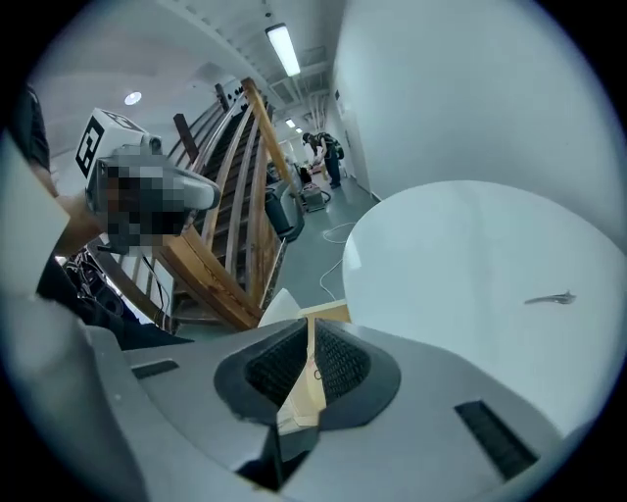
<question>How far into the scene is pixel (x=432, y=325), counting from the camera in cm? Reply in plain English.</question>
<answer>It's roughly 11.0cm from the lens.</answer>
<question>Which is the more faraway one, pixel (x=326, y=271) or pixel (x=360, y=193)? Reply in plain English.</question>
<answer>I think pixel (x=360, y=193).</answer>
<question>Which of these is closer to the viewer: pixel (x=392, y=204) or pixel (x=212, y=139)? Reply in plain English.</question>
<answer>Pixel (x=392, y=204) is the nearer one.</answer>
<question>Is pixel (x=368, y=178) less than 100cm away from where the picture was taken?</question>
<answer>No.</answer>
<question>Distance from pixel (x=212, y=139) to pixel (x=326, y=271) in cm? Reply in plain English.</question>
<answer>Just about 134.2cm.</answer>
